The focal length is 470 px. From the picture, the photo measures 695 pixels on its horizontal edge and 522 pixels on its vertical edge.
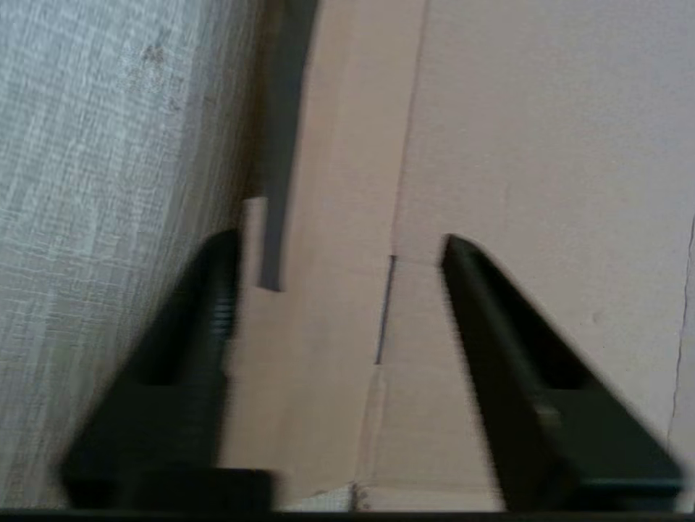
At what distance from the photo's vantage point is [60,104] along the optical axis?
0.403ft

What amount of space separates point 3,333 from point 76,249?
0.03m

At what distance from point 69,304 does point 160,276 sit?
0.088 feet

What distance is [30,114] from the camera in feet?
0.39

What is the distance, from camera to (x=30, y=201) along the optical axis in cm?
11.8

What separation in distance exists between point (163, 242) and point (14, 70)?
0.06 metres

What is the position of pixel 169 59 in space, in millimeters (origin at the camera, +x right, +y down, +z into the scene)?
(-56, -63, 143)

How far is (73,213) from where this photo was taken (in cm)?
12.5

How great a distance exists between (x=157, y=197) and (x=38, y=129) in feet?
0.12

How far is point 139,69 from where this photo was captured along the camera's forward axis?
0.447 feet

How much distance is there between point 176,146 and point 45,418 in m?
0.09

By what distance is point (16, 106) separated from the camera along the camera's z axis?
0.380ft

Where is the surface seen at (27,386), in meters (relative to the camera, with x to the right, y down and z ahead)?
(-0.086, 0.034, 0.117)

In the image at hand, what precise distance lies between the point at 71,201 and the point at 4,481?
7.7 centimetres

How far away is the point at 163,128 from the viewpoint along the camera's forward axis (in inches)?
5.58

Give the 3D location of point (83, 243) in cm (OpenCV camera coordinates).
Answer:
(-7.5, -0.5, 12.7)

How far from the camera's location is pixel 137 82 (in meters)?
0.14

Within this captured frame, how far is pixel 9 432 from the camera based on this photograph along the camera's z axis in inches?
4.52
